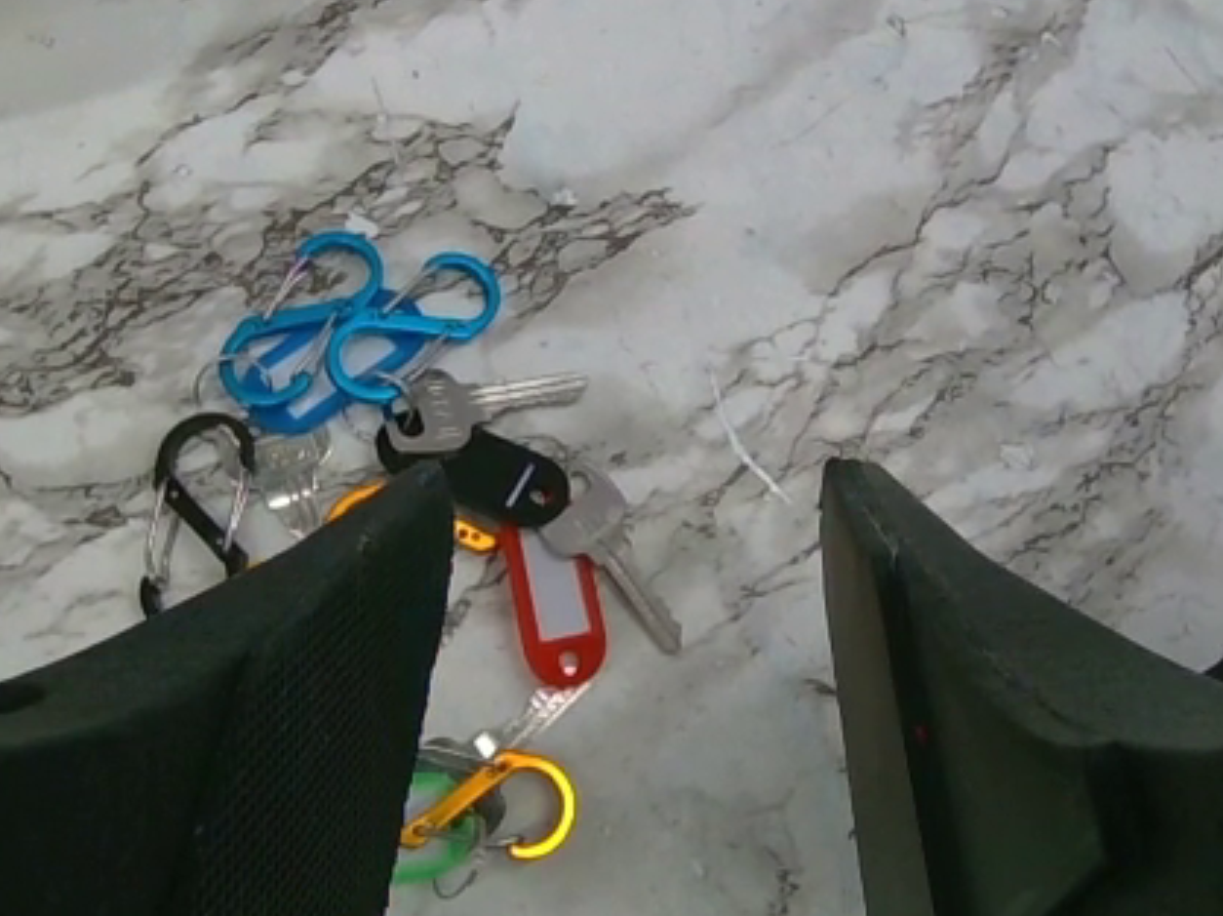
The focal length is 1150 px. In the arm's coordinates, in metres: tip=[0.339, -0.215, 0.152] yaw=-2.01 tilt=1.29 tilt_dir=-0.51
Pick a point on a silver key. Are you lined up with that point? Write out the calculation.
Silver key: pixel (586, 531)
Going straight down, the gripper lands at: (502, 647)
Offset right in the picture ≈ 0.019 m
Offset up in the picture ≈ 0.029 m
Picture right, in the arm's axes = (cos(yaw), sin(yaw)) = (cos(-2.01), sin(-2.01)) = (-0.425, -0.905)
Picture up, in the arm's axes = (-sin(yaw), cos(yaw)) = (0.905, -0.425)
Move = offset right × picture right + offset up × picture up = 0.019 × (-0.425, -0.905) + 0.029 × (0.905, -0.425) = (0.018, -0.030) m
New position = tip + move = (0.339, -0.215) + (0.018, -0.030) = (0.357, -0.245) m
Length of the move = √(0.018² + (-0.030)²) = 0.035 m
Lined up (within 0.02 m)? 0.035 ≥ 0.02, so no
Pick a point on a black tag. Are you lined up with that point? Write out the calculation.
Black tag: pixel (501, 481)
Going straight down, the gripper lands at: (502, 647)
Offset right in the picture ≈ -0.003 m
Offset up in the picture ≈ 0.037 m
Picture right, in the arm's axes = (cos(yaw), sin(yaw)) = (cos(-2.01), sin(-2.01)) = (-0.425, -0.905)
Picture up, in the arm's axes = (-sin(yaw), cos(yaw)) = (0.905, -0.425)
Move = offset right × picture right + offset up × picture up = -0.003 × (-0.425, -0.905) + 0.037 × (0.905, -0.425) = (0.035, -0.013) m
New position = tip + move = (0.339, -0.215) + (0.035, -0.013) = (0.374, -0.228) m
Length of the move = √(0.035² + (-0.013)²) = 0.037 m
Lined up (within 0.02 m)? 0.037 ≥ 0.02, so no
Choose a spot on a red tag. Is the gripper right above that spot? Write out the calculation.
Red tag: pixel (554, 589)
Going straight down, the gripper lands at: (502, 647)
Offset right in the picture ≈ 0.012 m
Offset up in the picture ≈ 0.013 m
Picture right, in the arm's axes = (cos(yaw), sin(yaw)) = (cos(-2.01), sin(-2.01)) = (-0.425, -0.905)
Picture up, in the arm's axes = (-sin(yaw), cos(yaw)) = (0.905, -0.425)
Move = offset right × picture right + offset up × picture up = 0.012 × (-0.425, -0.905) + 0.013 × (0.905, -0.425) = (0.007, -0.016) m
New position = tip + move = (0.339, -0.215) + (0.007, -0.016) = (0.346, -0.231) m
Length of the move = √(0.007² + (-0.016)²) = 0.017 m
Lined up (within 0.02 m)? 0.017 < 0.02, so yes
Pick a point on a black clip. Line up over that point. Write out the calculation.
Black clip: pixel (171, 496)
Going straight down, the gripper lands at: (502, 647)
Offset right in the picture ≈ -0.077 m
Offset up in the picture ≈ 0.030 m
Picture right, in the arm's axes = (cos(yaw), sin(yaw)) = (cos(-2.01), sin(-2.01)) = (-0.425, -0.905)
Picture up, in the arm's axes = (-sin(yaw), cos(yaw)) = (0.905, -0.425)
Move = offset right × picture right + offset up × picture up = -0.077 × (-0.425, -0.905) + 0.030 × (0.905, -0.425) = (0.060, 0.057) m
New position = tip + move = (0.339, -0.215) + (0.060, 0.057) = (0.399, -0.158) m
Length of the move = √(0.060² + 0.057²) = 0.083 m
Already lined up (within 0.02 m)? 0.083 ≥ 0.02, so no
